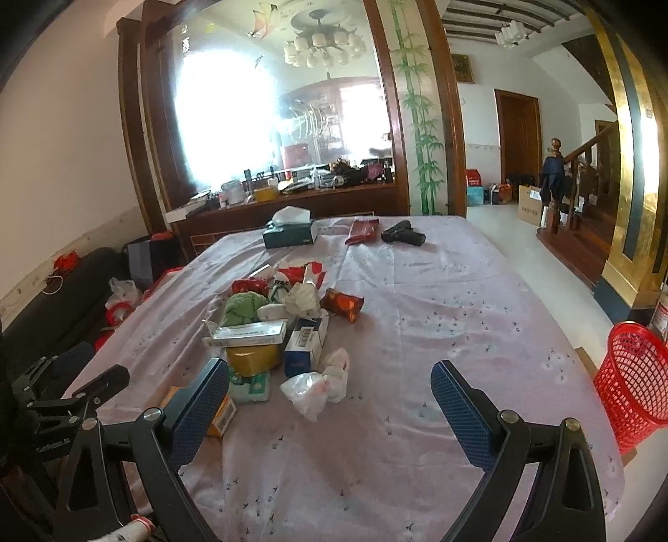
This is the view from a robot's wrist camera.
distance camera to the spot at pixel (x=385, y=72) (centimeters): 71
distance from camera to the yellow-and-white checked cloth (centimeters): no yellow-and-white checked cloth in this image
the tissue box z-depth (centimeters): 71
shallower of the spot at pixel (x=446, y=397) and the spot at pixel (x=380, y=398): spot at pixel (x=446, y=397)
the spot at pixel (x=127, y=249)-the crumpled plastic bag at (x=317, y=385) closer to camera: crumpled plastic bag at (x=317, y=385)
